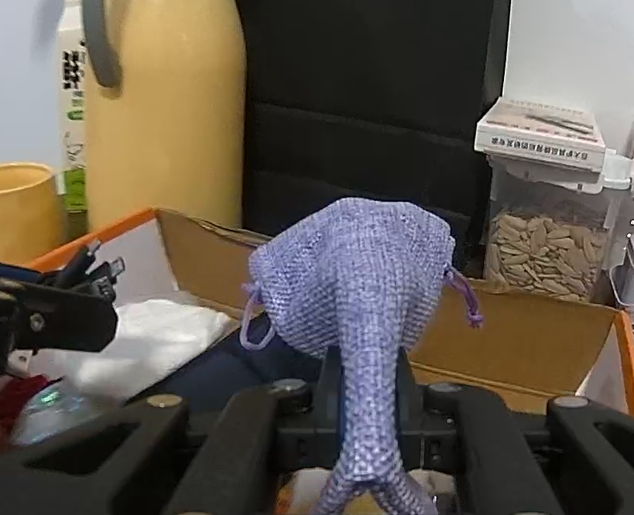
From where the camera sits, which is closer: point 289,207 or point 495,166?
point 495,166

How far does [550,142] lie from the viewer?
15.00 inches

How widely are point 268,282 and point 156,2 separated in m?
0.30

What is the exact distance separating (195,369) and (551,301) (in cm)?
20.2

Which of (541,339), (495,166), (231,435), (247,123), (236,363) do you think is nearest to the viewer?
(231,435)

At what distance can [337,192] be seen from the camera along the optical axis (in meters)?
0.51

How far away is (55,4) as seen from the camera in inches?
29.16

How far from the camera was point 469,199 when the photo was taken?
460mm

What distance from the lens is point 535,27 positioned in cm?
49.3

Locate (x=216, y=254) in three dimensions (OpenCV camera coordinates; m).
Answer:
(-0.070, -0.002, 0.400)

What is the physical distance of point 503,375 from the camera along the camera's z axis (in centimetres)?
34.5

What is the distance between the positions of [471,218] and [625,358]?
224 mm

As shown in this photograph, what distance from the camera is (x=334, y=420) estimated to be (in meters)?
0.10

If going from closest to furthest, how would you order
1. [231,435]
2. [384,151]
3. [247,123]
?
[231,435], [384,151], [247,123]

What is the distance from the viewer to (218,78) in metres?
0.42

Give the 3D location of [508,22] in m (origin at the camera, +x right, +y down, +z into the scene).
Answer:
(0.180, -0.223, 0.493)

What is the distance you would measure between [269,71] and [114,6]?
17.1cm

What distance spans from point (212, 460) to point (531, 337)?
0.29 meters

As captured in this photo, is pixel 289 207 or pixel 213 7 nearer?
pixel 213 7

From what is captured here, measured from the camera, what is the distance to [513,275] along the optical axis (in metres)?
0.46

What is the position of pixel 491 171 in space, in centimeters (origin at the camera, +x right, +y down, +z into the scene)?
(14.6, -7.2, 46.5)

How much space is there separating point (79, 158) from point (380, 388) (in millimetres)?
542

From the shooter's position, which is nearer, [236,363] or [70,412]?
[70,412]
